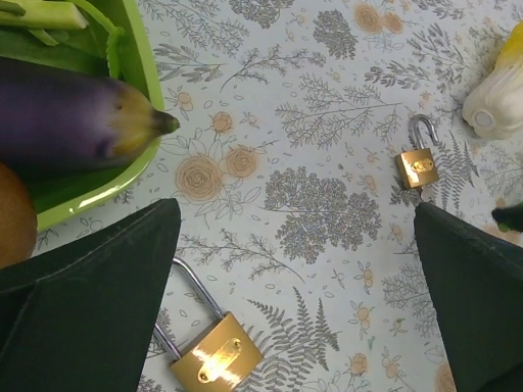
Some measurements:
Which way would a fan aimed from the purple eggplant at the padlock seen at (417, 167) push the air, left or right as seen by the camera? Right.
If the gripper moved right, as seen from its wrist camera, would that carry it toward the padlock? Yes.
To get the padlock sharp after focusing on the purple eggplant, would the focus have to move farther out? Yes.
